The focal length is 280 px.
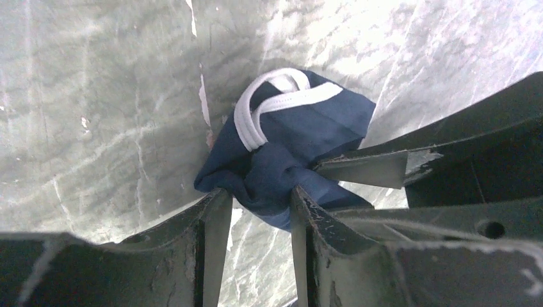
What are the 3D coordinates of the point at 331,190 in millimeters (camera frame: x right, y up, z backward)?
(35, -20, -161)

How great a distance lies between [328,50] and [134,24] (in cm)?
10.0

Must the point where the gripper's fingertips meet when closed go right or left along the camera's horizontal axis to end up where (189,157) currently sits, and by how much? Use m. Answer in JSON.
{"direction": "left", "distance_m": 0.034}

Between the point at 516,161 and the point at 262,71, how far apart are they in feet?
0.440

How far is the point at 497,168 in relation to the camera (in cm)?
14.3

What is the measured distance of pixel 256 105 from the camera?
5.55 inches

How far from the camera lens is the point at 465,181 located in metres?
0.159

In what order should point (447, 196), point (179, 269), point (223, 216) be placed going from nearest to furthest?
1. point (179, 269)
2. point (223, 216)
3. point (447, 196)

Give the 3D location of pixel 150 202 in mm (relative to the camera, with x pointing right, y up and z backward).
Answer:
(-59, -23, -136)

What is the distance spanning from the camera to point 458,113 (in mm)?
148

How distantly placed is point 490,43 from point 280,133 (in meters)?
0.244

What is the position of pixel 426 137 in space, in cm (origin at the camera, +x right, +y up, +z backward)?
(8.6, 1.0, -15.1)

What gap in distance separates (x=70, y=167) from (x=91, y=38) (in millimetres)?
51

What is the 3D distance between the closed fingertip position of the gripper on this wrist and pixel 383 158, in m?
0.073

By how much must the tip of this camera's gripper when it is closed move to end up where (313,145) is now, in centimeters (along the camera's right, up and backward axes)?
(3.2, 2.3, -1.9)

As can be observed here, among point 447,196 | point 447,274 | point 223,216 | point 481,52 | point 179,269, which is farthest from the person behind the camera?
point 481,52

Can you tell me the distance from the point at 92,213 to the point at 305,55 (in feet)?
0.422

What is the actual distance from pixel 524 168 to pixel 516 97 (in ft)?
0.114

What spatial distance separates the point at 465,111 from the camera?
5.74 inches

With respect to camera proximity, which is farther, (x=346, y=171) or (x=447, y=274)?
(x=346, y=171)

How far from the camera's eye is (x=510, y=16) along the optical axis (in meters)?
0.253

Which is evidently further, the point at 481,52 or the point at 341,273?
the point at 481,52

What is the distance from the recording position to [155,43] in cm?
10.7

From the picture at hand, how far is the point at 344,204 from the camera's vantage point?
0.163m

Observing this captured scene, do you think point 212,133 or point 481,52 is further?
point 481,52

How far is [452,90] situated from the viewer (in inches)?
10.05

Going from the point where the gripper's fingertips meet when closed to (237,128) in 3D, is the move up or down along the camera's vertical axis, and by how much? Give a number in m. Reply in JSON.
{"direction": "up", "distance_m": 0.031}
